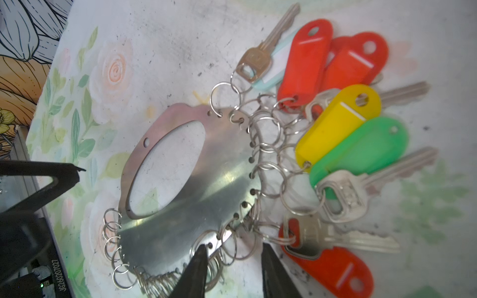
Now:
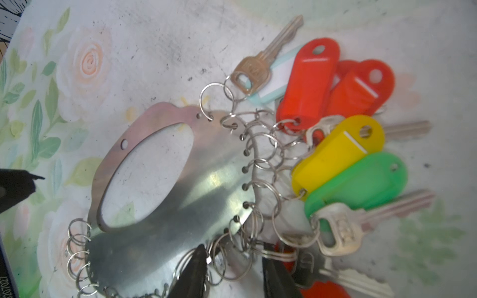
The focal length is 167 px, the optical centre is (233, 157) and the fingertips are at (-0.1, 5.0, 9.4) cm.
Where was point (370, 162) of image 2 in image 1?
[369, 128]
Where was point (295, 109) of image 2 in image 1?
[293, 88]
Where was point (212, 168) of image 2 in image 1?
[222, 159]
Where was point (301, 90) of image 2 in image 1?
[298, 70]
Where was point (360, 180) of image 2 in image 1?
[360, 146]
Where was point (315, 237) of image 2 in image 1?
[319, 206]
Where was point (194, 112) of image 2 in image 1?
[205, 110]
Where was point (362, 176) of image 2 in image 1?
[362, 142]
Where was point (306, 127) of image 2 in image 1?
[305, 103]
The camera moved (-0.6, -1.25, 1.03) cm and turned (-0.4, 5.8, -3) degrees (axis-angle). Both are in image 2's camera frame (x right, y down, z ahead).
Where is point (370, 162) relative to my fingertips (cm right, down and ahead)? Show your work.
Same point in image 1: (369, 128)
Lens distortion: small
Corrected for the turn = (369, 128) rotated by (0.4, -5.8, 3) degrees = (344, 135)
Shift in y = 135 - 162 = -27 px
Pixels from centre = 135 - 157 = -22 px
Depth = (focal length * move down - pixels from centre * move ahead) / shift = (167 * (-1.25) - (-22) * 1.03) / (-27) = (-208.75 - (-22.66)) / (-27) = -186.09 / (-27) = 6.9 cm
Right of the camera = (x - centre x) * depth / focal length = (370 - 233) * 6.9 / 167 = 5.7 cm
Down from the camera = (y - centre y) * depth / focal length = (162 - 157) * 6.9 / 167 = 0.2 cm
Offset = (right, down, depth) - fingertips = (5.7, 0.2, 6.9) - (-0.1, 5.0, 9.4) = (5.8, -4.8, -2.5) cm
Between the fingers? no
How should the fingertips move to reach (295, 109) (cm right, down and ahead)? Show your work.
Same point in image 1: (293, 88)
Lens distortion: small
Corrected for the turn = (293, 88) rotated by (0.4, -5.8, 3) degrees = (278, 92)
Shift in x = 278 - 295 = -17 px
Pixels from centre = 278 - 233 = 45 px
Depth = (focal length * move right - pixels from centre * move ahead) / shift = (167 * (-0.6) - 45 * 1.03) / (-17) = (-100.2 - 46.35) / (-17) = -146.55 / (-17) = 8.6 cm
Right of the camera ≈ 3.2 cm
Down from the camera ≈ -2.3 cm
Offset = (right, down, depth) - fingertips = (3.2, -2.3, 8.6) - (-0.1, 5.0, 9.4) = (3.3, -7.3, -0.8) cm
Between the fingers? no
